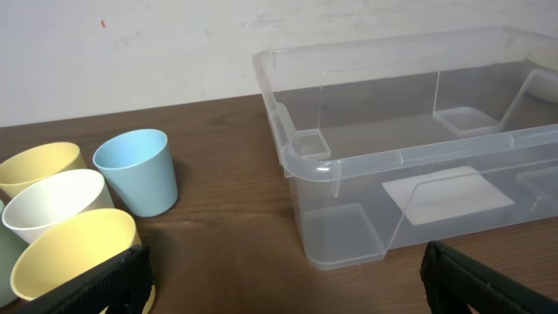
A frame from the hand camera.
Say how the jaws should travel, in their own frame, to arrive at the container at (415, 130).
right by 21 cm / down by 9 cm / forward by 35 cm
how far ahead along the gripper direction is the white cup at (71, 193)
around 17 cm
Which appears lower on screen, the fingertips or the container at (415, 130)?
the fingertips
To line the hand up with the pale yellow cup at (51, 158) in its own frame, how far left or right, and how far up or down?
left by 26 cm / down by 7 cm
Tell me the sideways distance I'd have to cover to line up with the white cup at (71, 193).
left by 21 cm
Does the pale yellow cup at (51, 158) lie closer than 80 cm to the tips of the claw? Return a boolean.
true
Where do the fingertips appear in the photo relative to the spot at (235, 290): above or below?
above
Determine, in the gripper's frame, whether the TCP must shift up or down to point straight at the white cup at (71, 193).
down
